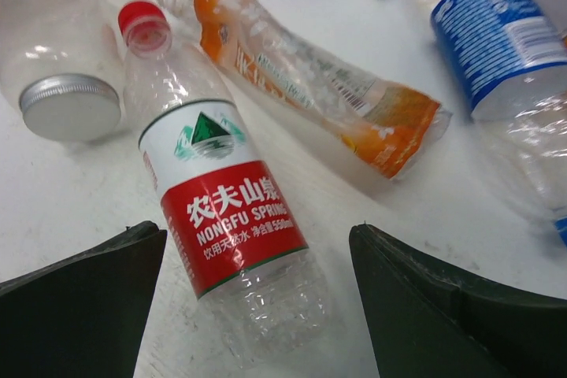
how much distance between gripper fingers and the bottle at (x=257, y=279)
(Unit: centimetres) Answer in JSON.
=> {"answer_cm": 2.1}
